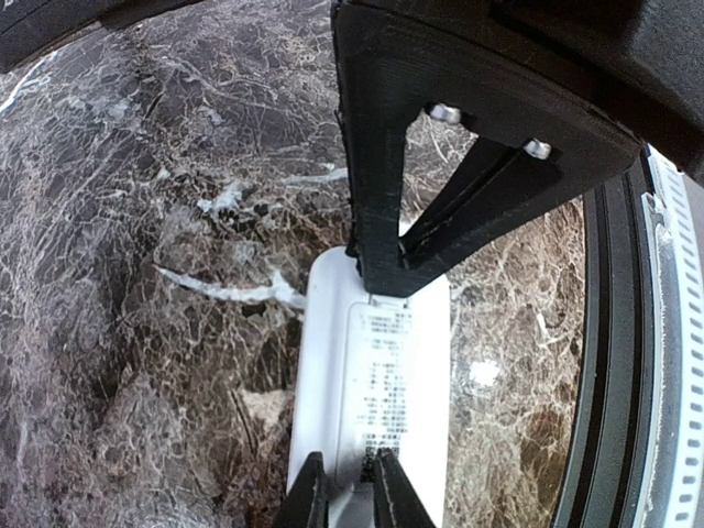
(1) What distance separates the spot at pixel [232, 113] from the camera? (Unit: centimeters)
Solution: 16.0 centimetres
(2) I wonder if the spot at pixel [103, 128] is further away from the camera than the spot at pixel [84, 385].
Solution: Yes
(3) Which has more distance from the camera: the spot at pixel [437, 273] or the spot at pixel [389, 107]?
Solution: The spot at pixel [437, 273]
(4) distance the spot at pixel [513, 180] and the spot at pixel [389, 107]
(Unit: centimeters)
Solution: 4.0 centimetres
(5) What is the depth value of the spot at pixel [119, 435]? (Unit: centimeters)
Solution: 10.3 centimetres
(6) distance camera the spot at pixel [513, 180]
(Unit: centimeters)
Solution: 8.1 centimetres
